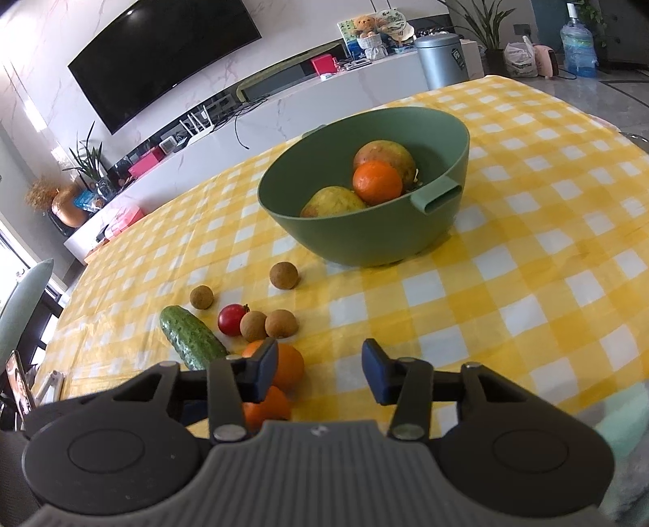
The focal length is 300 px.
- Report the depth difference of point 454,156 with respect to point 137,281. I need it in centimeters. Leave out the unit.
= -19.2
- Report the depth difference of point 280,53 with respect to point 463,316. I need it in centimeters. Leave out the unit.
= 127.6
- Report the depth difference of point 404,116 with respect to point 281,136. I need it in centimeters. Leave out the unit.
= -133.8
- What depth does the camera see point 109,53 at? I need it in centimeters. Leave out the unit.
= 116.1
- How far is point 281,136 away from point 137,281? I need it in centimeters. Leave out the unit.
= 143.3
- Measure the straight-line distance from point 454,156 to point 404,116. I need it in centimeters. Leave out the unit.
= 7.9
